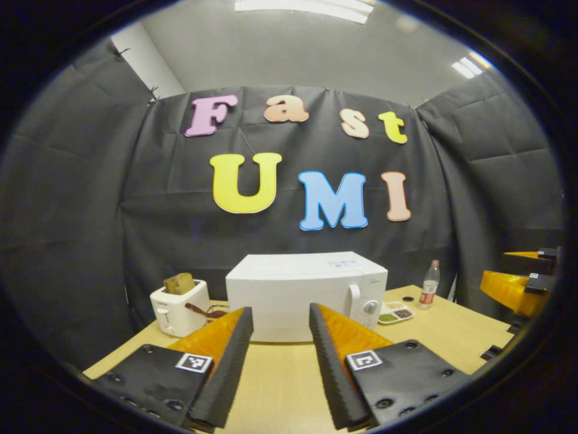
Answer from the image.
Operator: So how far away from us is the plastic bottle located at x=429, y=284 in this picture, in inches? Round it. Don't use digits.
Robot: twenty-two inches
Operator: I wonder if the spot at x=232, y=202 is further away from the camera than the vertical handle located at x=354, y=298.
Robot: yes
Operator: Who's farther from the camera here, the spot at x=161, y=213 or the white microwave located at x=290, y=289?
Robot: the spot at x=161, y=213
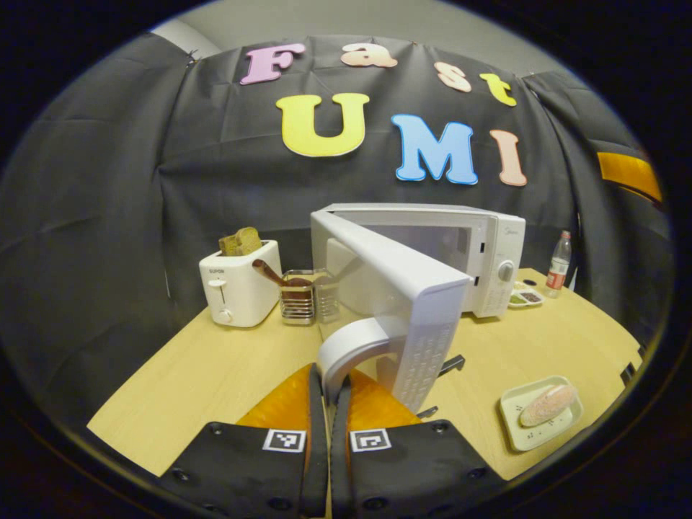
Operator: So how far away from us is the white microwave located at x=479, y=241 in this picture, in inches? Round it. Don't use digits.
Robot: seventeen inches
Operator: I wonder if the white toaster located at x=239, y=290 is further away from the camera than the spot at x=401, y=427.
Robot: yes
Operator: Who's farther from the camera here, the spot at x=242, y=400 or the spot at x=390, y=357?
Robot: the spot at x=242, y=400
